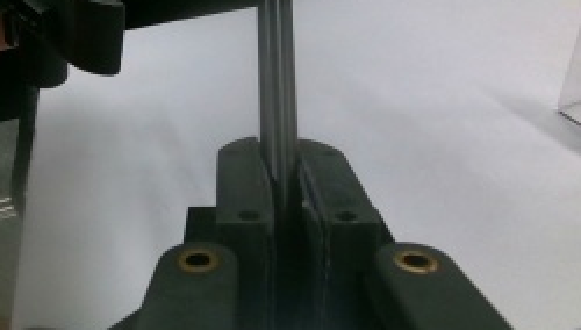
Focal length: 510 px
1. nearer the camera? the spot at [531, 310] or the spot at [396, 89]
The spot at [531, 310].
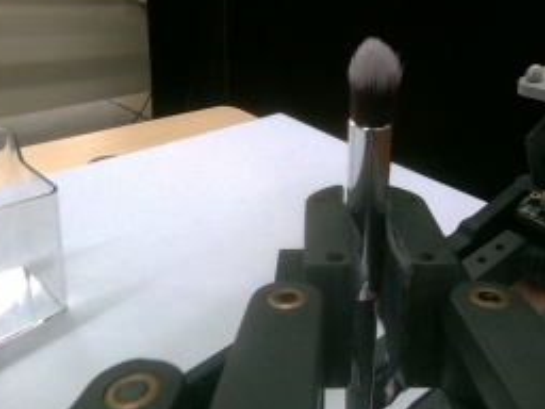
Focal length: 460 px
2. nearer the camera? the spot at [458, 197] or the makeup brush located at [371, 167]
The makeup brush located at [371, 167].
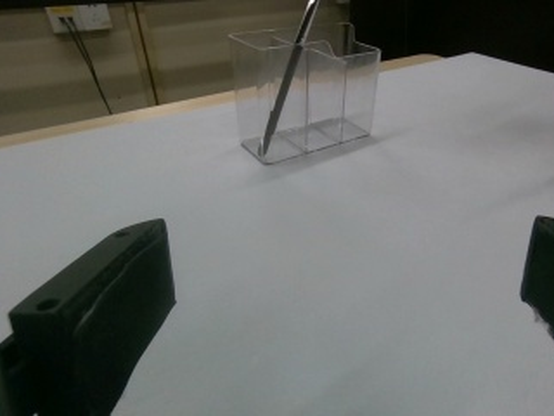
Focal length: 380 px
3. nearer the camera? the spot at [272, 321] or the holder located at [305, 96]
The spot at [272, 321].
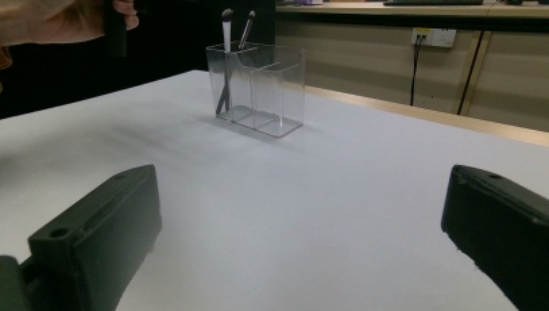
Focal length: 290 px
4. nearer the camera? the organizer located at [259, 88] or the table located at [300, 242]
The table.
